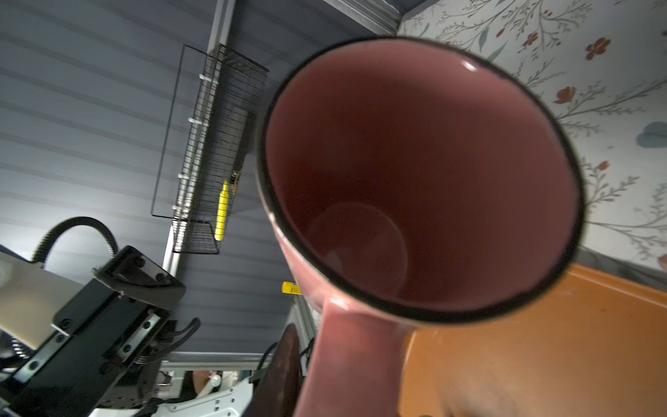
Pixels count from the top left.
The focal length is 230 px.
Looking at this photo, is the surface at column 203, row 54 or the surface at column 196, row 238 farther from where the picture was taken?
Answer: surface at column 196, row 238
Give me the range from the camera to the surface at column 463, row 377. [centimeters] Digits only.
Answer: 25.0
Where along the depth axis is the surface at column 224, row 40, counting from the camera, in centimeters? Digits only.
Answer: 50.1
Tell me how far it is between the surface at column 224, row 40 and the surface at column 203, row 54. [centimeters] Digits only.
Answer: 5.7
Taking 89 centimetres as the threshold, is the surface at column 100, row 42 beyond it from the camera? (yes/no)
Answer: No
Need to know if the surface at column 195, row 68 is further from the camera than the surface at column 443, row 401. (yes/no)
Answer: Yes
